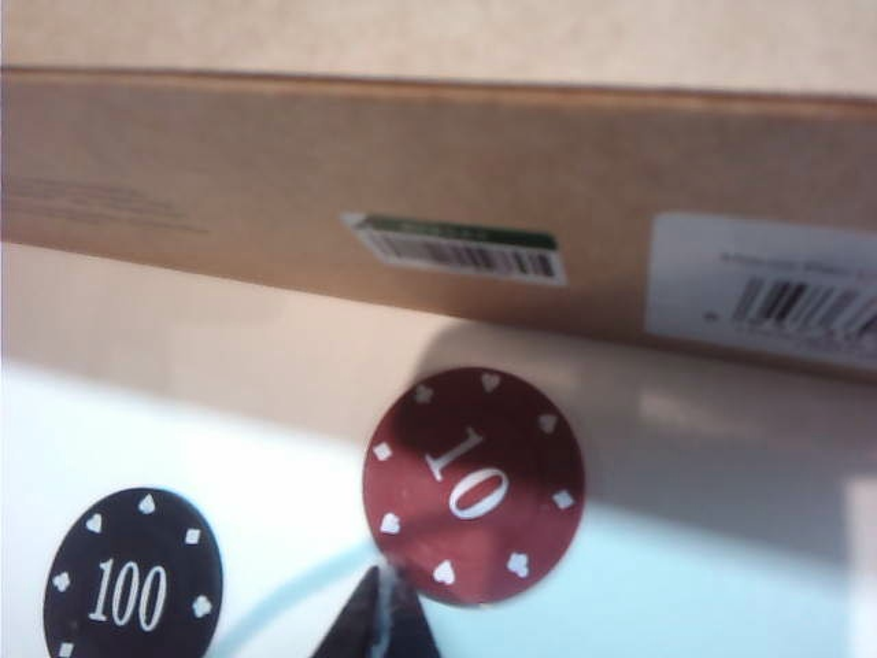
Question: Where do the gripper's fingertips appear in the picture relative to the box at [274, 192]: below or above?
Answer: below

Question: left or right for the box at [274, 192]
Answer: left

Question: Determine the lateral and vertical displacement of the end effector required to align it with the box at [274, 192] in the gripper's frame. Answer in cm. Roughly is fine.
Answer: left 1, up 6

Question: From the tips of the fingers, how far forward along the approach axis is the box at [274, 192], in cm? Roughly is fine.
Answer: 1

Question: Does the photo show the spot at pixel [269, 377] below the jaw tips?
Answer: no

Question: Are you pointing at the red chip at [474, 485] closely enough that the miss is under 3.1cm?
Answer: yes

